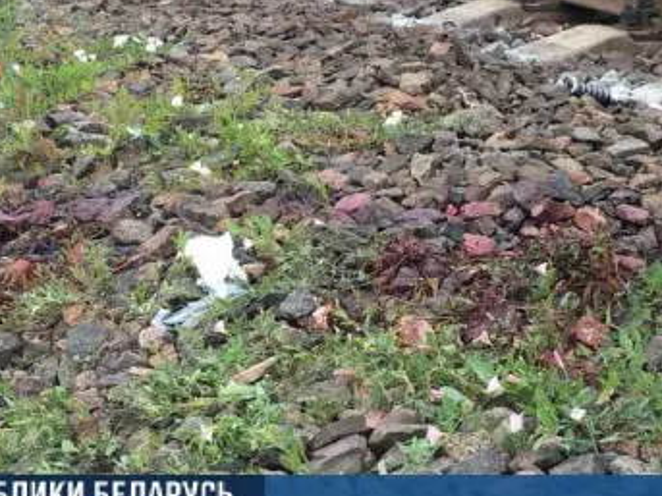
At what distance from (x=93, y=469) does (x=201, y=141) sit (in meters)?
2.24

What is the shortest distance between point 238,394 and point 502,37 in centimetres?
421

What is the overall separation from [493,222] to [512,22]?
12.2 feet

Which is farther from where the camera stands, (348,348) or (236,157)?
(236,157)

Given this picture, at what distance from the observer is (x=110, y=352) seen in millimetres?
3655

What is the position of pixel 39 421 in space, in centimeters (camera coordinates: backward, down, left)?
(-331, 44, 73)

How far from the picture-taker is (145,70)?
644 centimetres

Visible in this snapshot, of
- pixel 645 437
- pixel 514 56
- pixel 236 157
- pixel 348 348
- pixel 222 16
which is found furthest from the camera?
pixel 222 16

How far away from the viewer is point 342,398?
3.20 m

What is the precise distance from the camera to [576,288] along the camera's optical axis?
353 centimetres

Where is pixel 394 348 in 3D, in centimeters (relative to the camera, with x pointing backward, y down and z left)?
(-336, 27, -17)

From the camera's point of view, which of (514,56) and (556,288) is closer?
(556,288)

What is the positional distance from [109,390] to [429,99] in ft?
8.42

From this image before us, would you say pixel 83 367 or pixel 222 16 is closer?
pixel 83 367

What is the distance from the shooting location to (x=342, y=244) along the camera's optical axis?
4.00 metres

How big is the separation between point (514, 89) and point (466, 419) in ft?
9.70

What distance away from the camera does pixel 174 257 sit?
162 inches

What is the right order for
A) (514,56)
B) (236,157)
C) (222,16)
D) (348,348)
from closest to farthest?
(348,348)
(236,157)
(514,56)
(222,16)

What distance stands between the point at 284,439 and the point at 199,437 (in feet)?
0.70

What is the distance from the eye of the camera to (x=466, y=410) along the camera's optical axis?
306 centimetres

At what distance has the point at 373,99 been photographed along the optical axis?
559 cm

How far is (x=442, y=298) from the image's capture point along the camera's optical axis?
3609 millimetres

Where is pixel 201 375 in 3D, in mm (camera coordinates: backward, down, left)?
(-3379, 334, 335)
